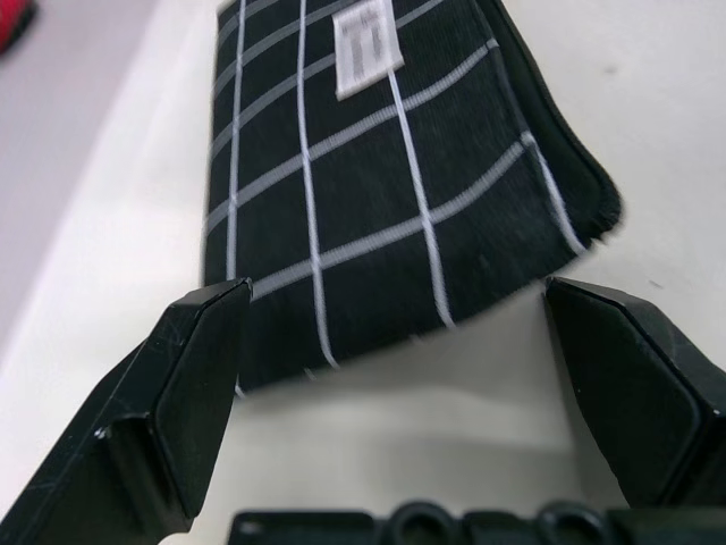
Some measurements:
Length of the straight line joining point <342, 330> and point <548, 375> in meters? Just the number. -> 0.05
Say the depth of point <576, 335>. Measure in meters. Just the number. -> 0.09
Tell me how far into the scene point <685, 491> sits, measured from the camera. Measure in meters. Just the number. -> 0.06
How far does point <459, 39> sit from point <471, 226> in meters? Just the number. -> 0.06
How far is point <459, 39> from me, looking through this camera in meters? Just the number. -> 0.12
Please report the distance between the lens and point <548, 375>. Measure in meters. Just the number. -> 0.10
